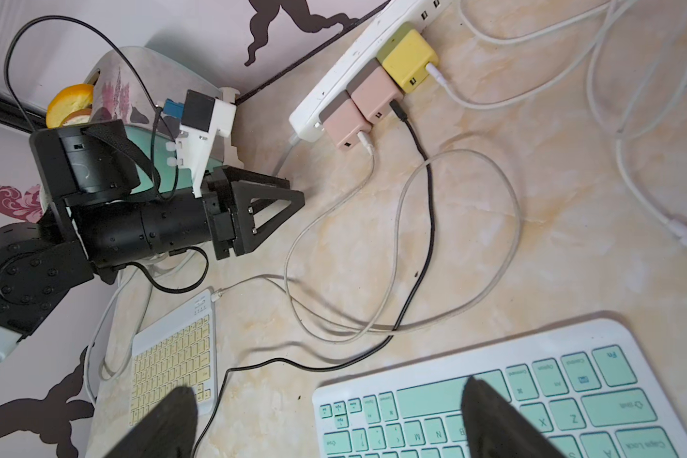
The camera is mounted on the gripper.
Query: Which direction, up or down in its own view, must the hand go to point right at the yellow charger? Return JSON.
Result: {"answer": "up"}
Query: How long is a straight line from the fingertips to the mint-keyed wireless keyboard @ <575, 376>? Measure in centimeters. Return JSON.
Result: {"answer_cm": 19.1}
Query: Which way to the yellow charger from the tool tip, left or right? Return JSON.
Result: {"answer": "right"}
